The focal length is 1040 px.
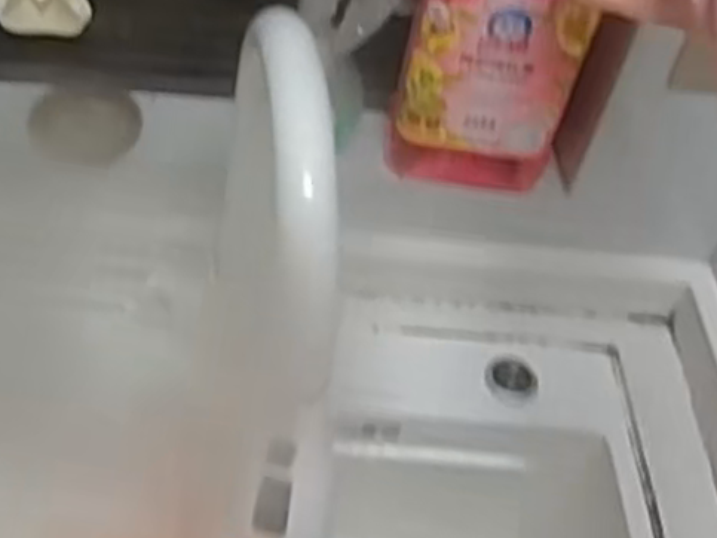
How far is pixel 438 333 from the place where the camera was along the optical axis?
2.771ft

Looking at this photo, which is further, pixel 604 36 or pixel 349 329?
pixel 349 329

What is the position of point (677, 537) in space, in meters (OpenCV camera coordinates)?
(0.213, 0.177, 0.767)

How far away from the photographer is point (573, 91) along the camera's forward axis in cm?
72.6

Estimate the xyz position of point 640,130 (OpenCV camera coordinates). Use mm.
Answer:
(232, -117, 883)

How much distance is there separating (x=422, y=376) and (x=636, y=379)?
0.17m

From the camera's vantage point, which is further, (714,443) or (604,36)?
(714,443)

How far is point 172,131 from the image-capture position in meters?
0.76

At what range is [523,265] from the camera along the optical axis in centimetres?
89.9

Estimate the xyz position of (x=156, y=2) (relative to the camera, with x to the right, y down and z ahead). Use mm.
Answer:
(-156, -206, 774)

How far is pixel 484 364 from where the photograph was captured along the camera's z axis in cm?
83.1

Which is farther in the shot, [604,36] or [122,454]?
[122,454]

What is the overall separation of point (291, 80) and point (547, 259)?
0.50 m

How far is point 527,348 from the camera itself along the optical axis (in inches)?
33.77

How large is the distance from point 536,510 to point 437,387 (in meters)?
0.11

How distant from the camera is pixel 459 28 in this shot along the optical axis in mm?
676

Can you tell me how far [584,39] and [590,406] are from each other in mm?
291

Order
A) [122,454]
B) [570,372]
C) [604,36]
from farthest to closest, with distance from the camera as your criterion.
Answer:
[570,372] > [122,454] > [604,36]

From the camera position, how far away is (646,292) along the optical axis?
2.928 ft

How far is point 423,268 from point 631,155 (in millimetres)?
197

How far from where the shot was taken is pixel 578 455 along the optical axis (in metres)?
0.81

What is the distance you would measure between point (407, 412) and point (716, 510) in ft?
0.72

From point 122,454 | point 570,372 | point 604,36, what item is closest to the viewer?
point 604,36
